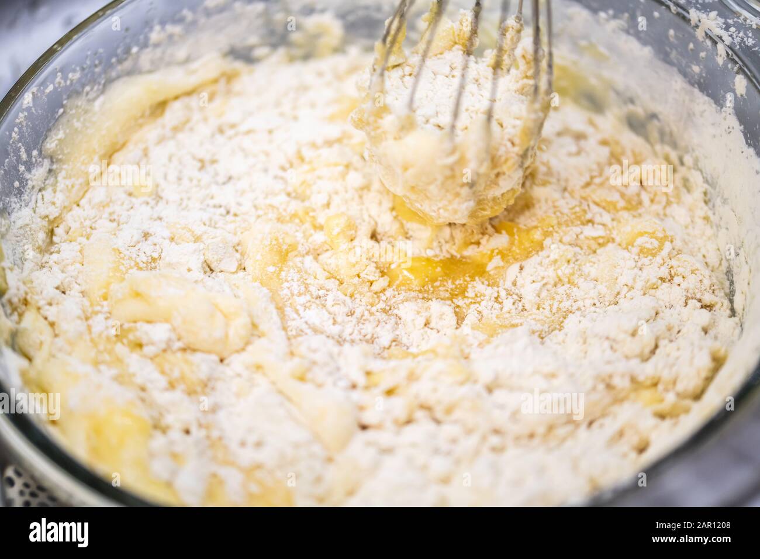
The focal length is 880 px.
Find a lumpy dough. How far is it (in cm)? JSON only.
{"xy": [360, 302], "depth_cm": 25.6}
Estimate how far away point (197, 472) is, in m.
0.213
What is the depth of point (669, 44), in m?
0.281
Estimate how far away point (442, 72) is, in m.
0.256
